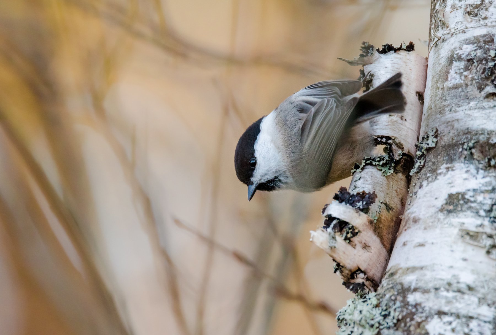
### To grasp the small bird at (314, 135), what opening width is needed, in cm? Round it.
About 5 centimeters across.

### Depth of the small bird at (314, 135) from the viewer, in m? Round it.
Depth: 0.22 meters.

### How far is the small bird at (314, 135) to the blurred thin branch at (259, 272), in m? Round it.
I'd say 0.11 meters.

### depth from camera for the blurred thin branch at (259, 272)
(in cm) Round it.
Approximately 29 centimeters.

